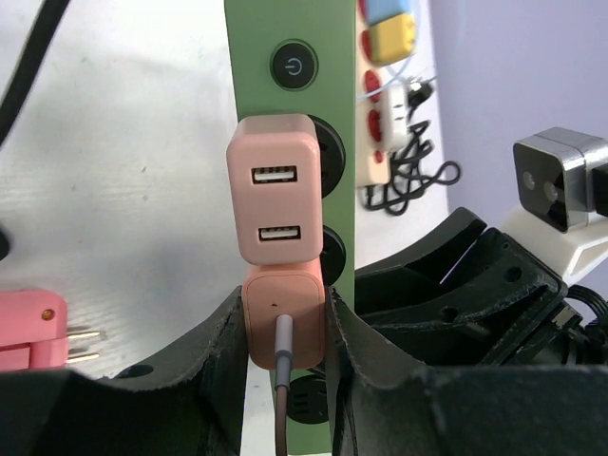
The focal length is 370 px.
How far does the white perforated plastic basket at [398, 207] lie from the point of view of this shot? No white perforated plastic basket in view, so I can't say.
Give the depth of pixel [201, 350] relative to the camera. In this image, the depth of pixel [201, 350] is roughly 8.6cm.
